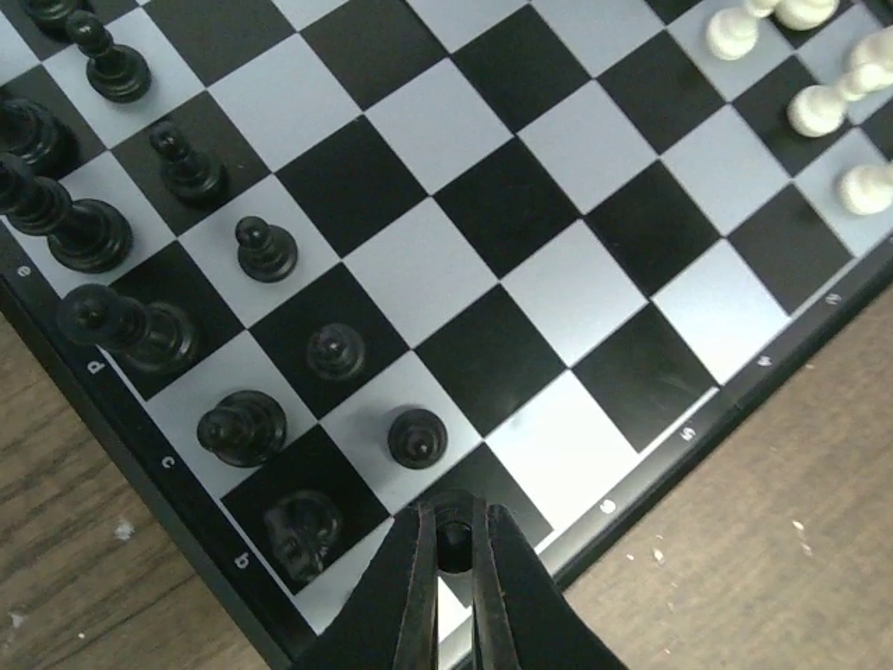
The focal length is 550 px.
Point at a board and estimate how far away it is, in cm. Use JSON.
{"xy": [462, 265], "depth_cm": 15.5}
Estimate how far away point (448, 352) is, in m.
0.151
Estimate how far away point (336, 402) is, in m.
0.146
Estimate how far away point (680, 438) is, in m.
0.156
